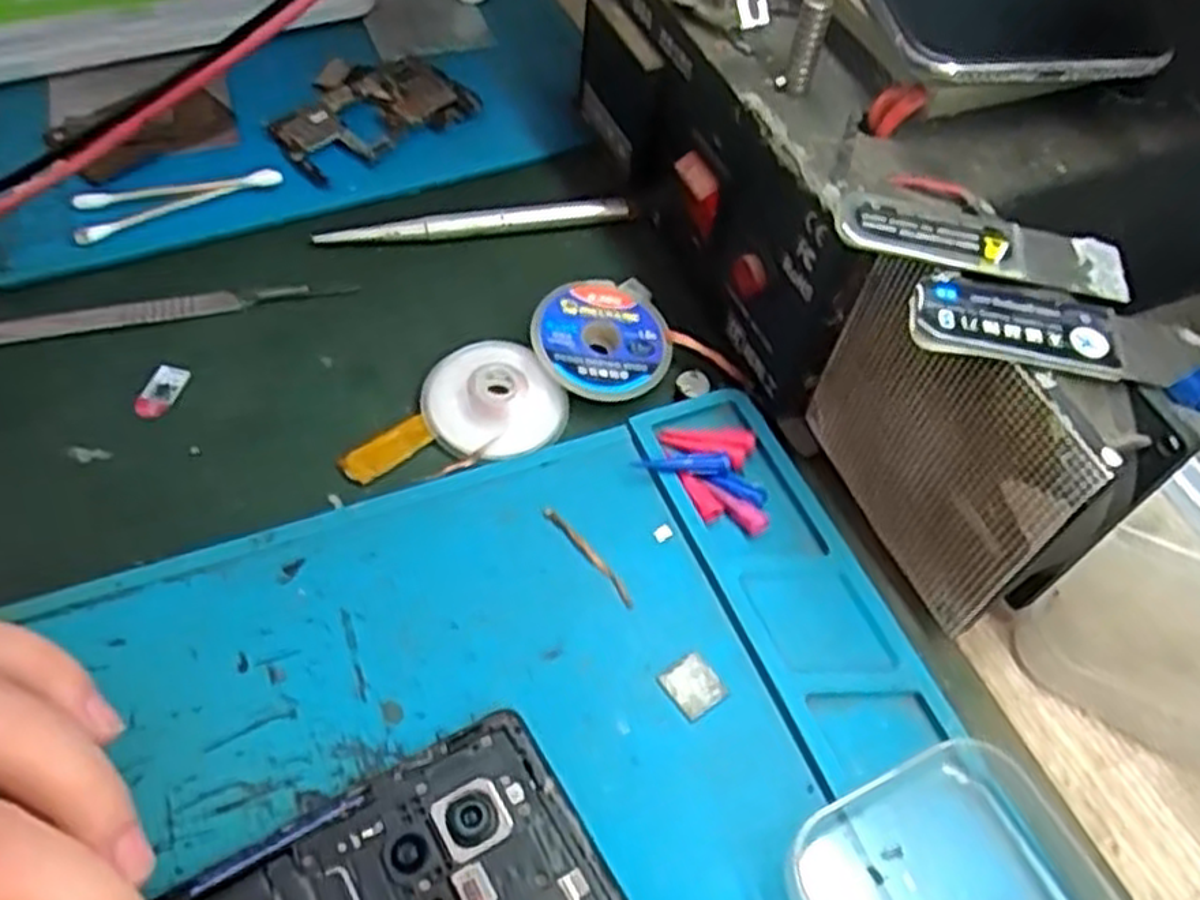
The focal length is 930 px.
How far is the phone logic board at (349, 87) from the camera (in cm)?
36.5
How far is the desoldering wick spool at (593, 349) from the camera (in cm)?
30.3
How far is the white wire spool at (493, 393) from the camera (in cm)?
28.9
